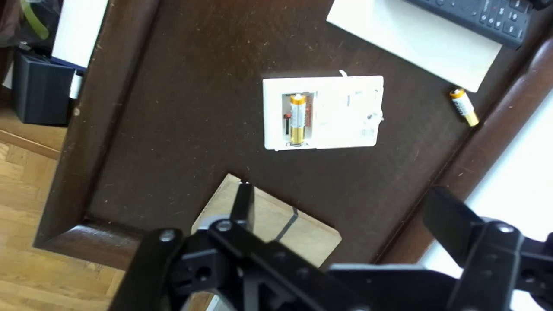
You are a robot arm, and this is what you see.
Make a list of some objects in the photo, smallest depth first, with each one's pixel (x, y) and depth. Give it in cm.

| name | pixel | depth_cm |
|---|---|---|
| orange and white battery | [298, 102] | 29.7 |
| white plastic battery device | [344, 111] | 33.1 |
| white paper | [457, 55] | 34.5 |
| orange and white battery | [459, 96] | 35.9 |
| black box | [41, 87] | 36.7 |

